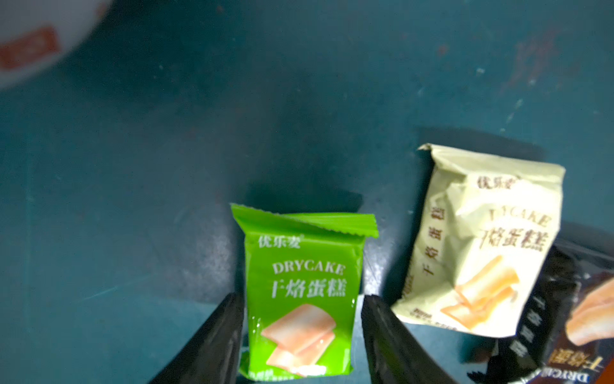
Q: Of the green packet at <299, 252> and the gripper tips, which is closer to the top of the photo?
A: The green packet at <299, 252>
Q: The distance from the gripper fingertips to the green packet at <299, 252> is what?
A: Approximately 3.4 cm
